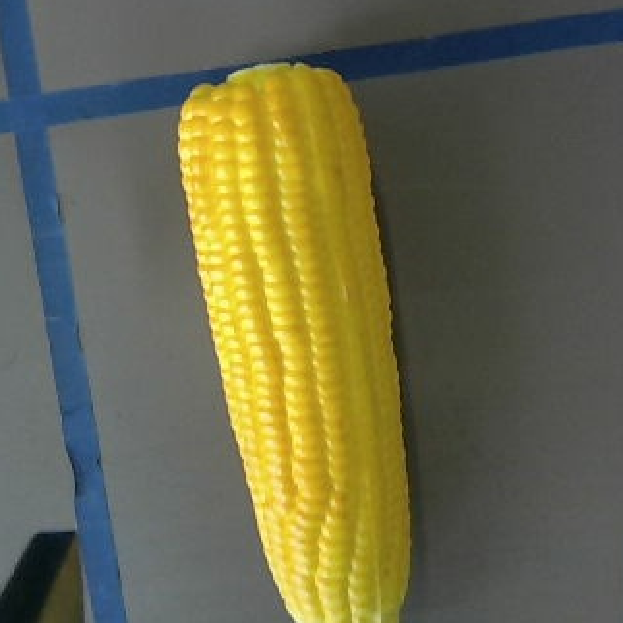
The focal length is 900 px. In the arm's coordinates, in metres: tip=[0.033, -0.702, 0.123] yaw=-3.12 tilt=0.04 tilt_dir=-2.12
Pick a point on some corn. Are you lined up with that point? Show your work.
Corn: pixel (269, 138)
Spot straight below the gripper: (318, 427)
Offset right in the picture ≈ -0.011 m
Offset up in the picture ≈ 0.075 m
Picture right, in the arm's axes = (cos(yaw), sin(yaw)) = (cos(-3.12), sin(-3.12)) = (-1.000, -0.022)
Picture up, in the arm's axes = (-sin(yaw), cos(yaw)) = (0.022, -1.000)
Move = offset right * picture right + offset up * picture up = -0.011 * (-1.000, -0.022) + 0.075 * (0.022, -1.000) = (0.013, -0.075) m
New position = tip + move = (0.033, -0.702) + (0.013, -0.075) = (0.046, -0.777) m
Distance to move = sqrt(0.013^2 + (-0.075)^2) = 0.076 m
Lined up (within 0.02 m)? 0.076 >= 0.02, so no
